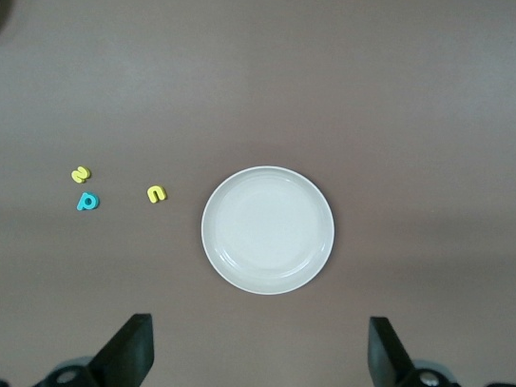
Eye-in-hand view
how far is the plate located at (x=268, y=224) away from the gripper tips
A) 403 mm
B) 99 mm
C) 200 mm
D) 814 mm
Answer:
A
